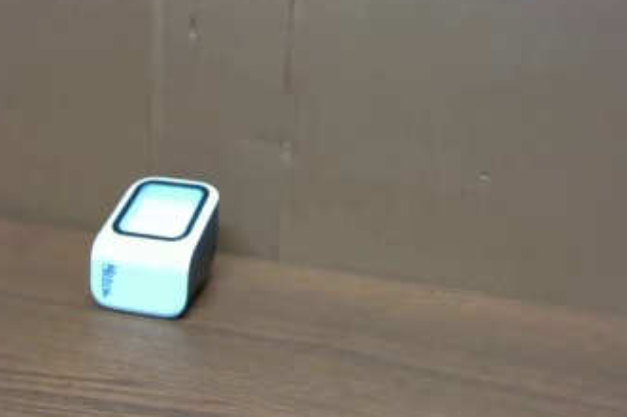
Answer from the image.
**If this photo were printed as a transparency, would the scanner appear on the left or right when viewed face-up?
A) left B) right**
A) left

**Which half of the frame is the better place to drop a tool that must not touch the scanner, right or left?
A) right B) left**
A) right

